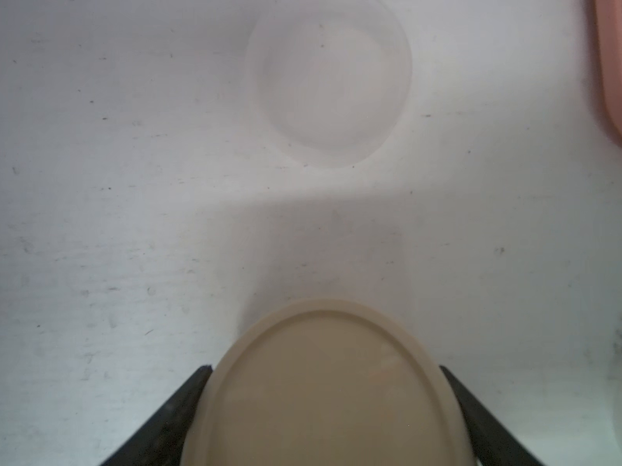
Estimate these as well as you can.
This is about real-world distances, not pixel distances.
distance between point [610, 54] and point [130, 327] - 23.0 centimetres
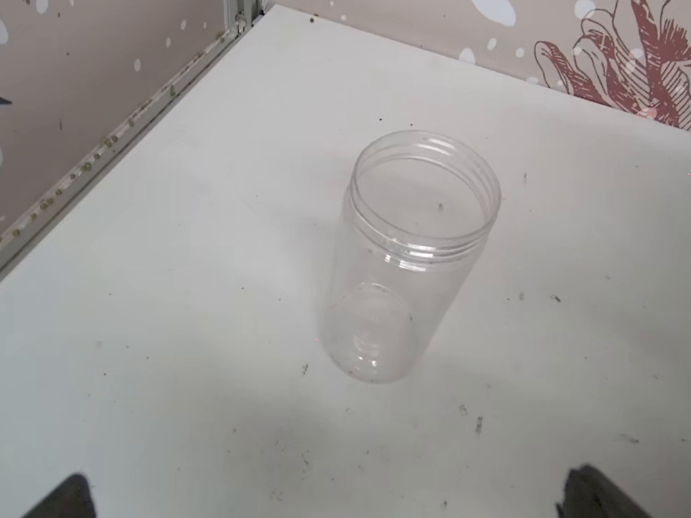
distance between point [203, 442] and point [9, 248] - 22.8 centimetres
